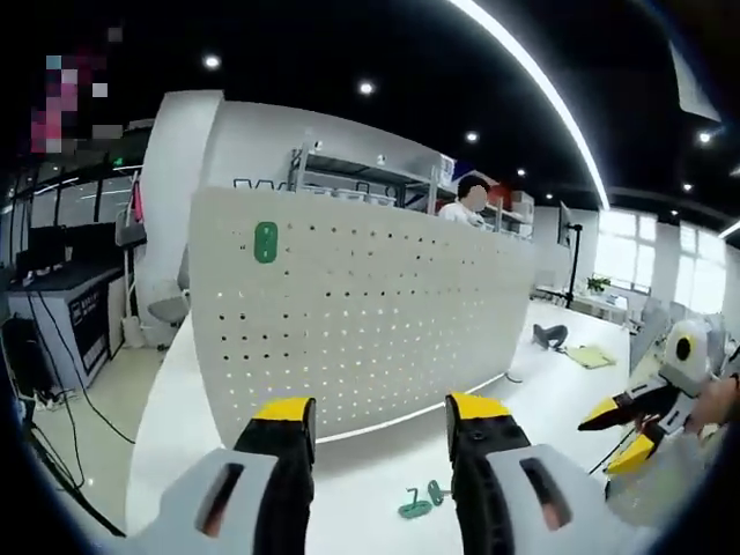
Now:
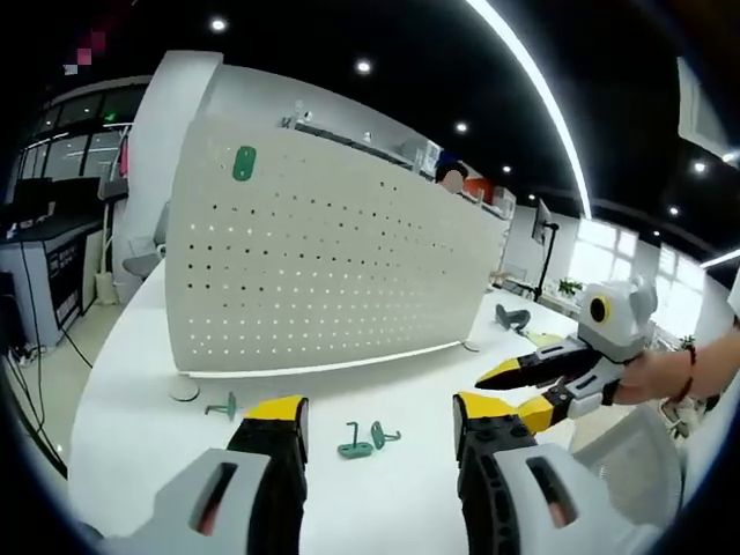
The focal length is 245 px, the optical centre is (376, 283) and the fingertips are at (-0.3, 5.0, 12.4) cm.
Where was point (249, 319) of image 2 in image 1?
[290, 384]
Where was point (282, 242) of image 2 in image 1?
[311, 305]
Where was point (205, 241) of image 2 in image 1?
[235, 310]
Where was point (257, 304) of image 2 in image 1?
[297, 369]
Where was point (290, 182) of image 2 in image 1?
[316, 251]
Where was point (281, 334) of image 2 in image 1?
[326, 394]
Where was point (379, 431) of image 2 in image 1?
[436, 488]
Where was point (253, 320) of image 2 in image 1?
[296, 385]
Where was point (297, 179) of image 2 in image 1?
[323, 248]
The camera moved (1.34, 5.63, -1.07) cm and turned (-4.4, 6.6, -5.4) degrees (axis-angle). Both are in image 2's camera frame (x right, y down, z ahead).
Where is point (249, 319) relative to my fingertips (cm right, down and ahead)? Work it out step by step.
Same point in image 1: (290, 384)
Lens distortion: too large to triangulate
Depth by eye ≈ 31.4 cm
Right of the camera ≈ -18.1 cm
Down from the camera ≈ 5.2 cm
Offset = (right, down, depth) − fingertips = (-18.1, 5.2, 31.4) − (-0.3, 5.0, 12.4) = (-17.8, 0.2, 19.0) cm
Between the fingers? no
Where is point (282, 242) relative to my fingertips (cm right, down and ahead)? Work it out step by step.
Same point in image 1: (311, 305)
Lens distortion: too large to triangulate
Depth by eye ≈ 30.8 cm
Right of the camera ≈ -12.5 cm
Down from the camera ≈ -5.5 cm
Offset = (right, down, depth) − fingertips = (-12.5, -5.5, 30.8) − (-0.3, 5.0, 12.4) = (-12.2, -10.5, 18.4) cm
Between the fingers? no
